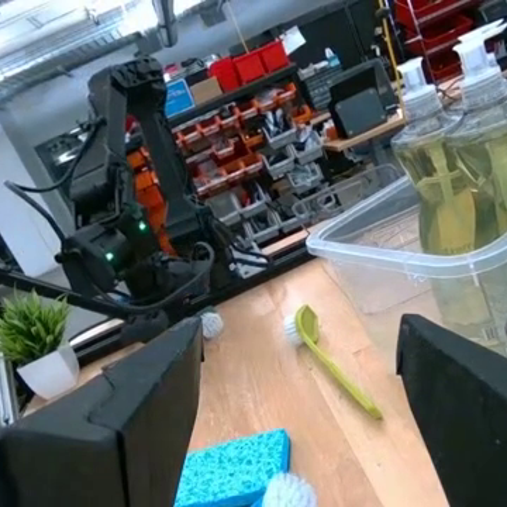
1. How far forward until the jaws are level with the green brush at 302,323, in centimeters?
Around 36.3 cm to go.
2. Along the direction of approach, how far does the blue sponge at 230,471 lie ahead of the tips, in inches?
7.4 in more.
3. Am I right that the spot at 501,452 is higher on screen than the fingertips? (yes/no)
No.
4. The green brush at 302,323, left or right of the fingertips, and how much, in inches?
Should be 1.8 in to the right.
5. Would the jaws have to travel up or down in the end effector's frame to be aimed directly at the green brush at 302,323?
For pointing at the green brush at 302,323, the required vertical shift in gripper coordinates is down.
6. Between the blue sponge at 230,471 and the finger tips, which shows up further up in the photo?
In the photo, the finger tips appear further up.
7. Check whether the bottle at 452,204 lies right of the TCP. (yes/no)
yes
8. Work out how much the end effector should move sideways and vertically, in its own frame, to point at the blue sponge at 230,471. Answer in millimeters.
The gripper should go 29 mm to the left and 240 mm down.
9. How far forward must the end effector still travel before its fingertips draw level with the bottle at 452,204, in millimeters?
Around 241 mm to go.
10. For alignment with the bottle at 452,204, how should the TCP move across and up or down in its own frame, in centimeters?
To center the bottle at 452,204 on the tool axis, the gripper moves 14.2 cm to the right and 2.9 cm down.
